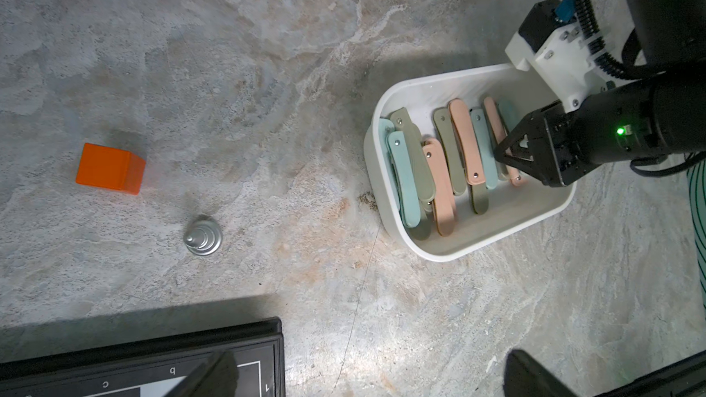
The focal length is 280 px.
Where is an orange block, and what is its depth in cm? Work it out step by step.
Pixel: (111, 168)
Endpoints: (107, 188), (115, 148)
Size in the image = sqrt((115 - 107)^2 + (188 - 148)^2) = 41 px
Actual size: about 2.9 cm
Distance = focal length * actual size / size in the image = 280 * 2.9 / 41 = 19.8 cm
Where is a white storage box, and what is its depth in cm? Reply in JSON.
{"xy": [520, 206], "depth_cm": 33.6}
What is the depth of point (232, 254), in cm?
25.4
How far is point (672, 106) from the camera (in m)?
0.188
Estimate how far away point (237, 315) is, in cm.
25.2
